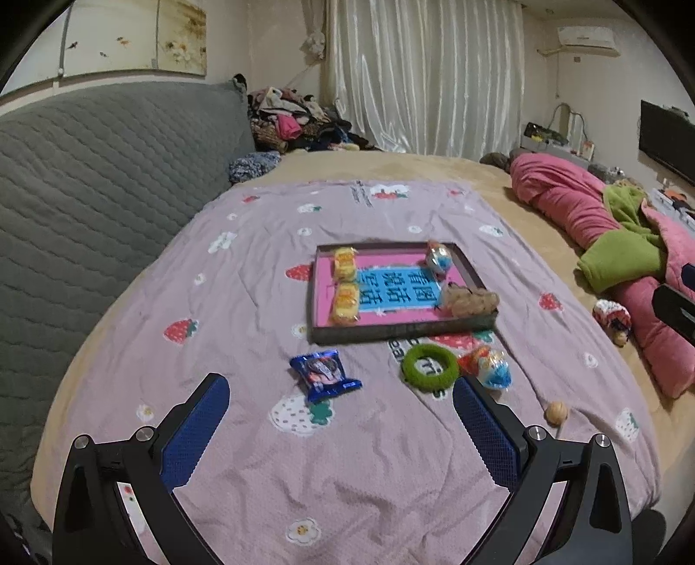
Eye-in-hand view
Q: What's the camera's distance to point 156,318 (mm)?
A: 409 mm
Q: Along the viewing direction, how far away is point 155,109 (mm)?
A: 573 mm
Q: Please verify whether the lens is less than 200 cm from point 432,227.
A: yes
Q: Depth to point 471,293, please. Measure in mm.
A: 396 mm
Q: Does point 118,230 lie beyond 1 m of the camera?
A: no
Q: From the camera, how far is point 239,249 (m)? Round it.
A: 0.59 m
